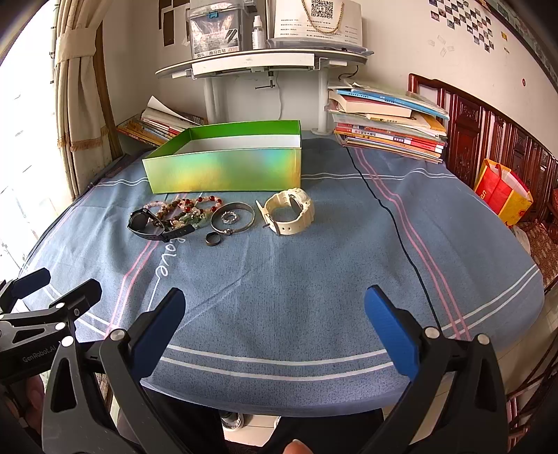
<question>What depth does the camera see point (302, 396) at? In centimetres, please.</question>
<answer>12.1 cm</answer>
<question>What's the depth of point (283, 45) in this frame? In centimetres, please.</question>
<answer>33.7 cm</answer>
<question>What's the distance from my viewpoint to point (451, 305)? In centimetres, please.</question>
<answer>16.1 cm</answer>
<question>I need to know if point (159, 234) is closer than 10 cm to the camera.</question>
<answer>No</answer>
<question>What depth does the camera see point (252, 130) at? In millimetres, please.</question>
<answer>462 mm</answer>
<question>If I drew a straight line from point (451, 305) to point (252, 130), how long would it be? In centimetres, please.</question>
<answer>49.5 cm</answer>
